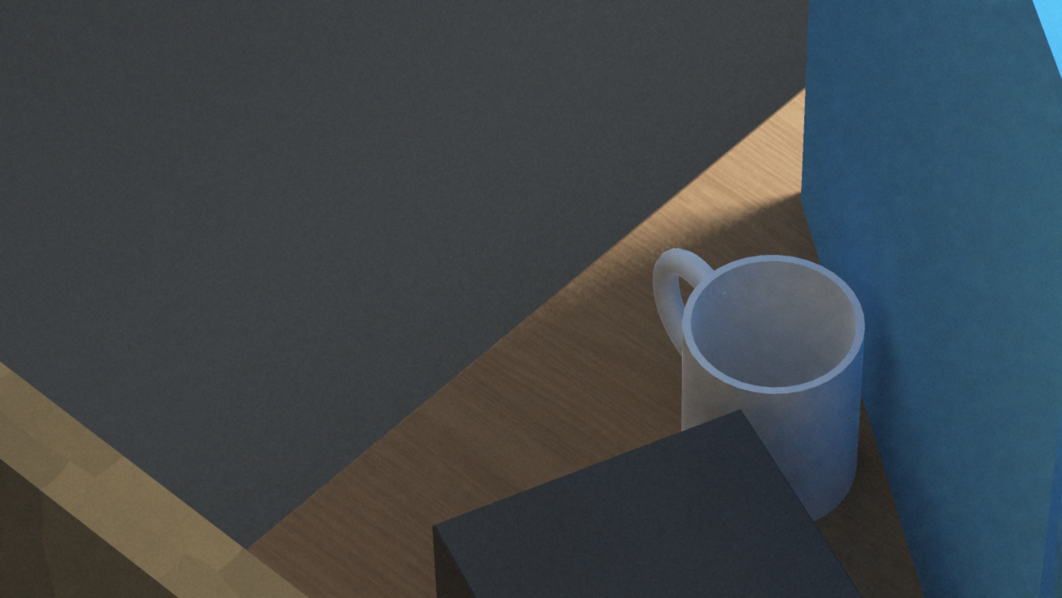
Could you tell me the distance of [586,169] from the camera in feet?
8.437

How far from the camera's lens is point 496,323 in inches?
98.19

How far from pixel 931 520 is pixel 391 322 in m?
0.982

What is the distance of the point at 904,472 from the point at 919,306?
0.098 metres

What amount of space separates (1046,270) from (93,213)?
1322mm

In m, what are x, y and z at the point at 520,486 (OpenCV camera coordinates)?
(-0.004, 0.071, 1.618)

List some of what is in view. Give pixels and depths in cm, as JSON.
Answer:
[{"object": "mug", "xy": [772, 347], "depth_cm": 162.0}]

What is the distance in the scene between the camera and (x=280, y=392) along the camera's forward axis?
8.082ft

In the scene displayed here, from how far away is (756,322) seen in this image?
160.9cm

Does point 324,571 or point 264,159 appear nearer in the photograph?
point 324,571

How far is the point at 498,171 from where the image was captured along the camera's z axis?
8.438 feet

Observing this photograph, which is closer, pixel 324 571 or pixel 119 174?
pixel 324 571

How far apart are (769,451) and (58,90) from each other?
3.726 ft

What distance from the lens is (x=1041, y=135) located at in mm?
1280

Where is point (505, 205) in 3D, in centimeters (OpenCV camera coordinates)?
(-1.5, -5.6, 255.4)

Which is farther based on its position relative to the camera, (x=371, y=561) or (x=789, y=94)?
(x=789, y=94)

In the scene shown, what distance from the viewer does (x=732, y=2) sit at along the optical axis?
104.73 inches

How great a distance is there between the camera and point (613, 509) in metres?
1.496
